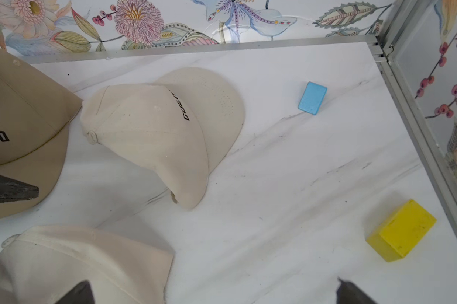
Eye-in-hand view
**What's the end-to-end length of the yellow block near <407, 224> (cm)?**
7 centimeters

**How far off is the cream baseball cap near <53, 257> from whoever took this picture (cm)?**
20 centimeters

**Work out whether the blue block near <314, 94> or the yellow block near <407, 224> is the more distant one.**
the blue block

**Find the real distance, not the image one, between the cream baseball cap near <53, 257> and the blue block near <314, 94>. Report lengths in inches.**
14 inches

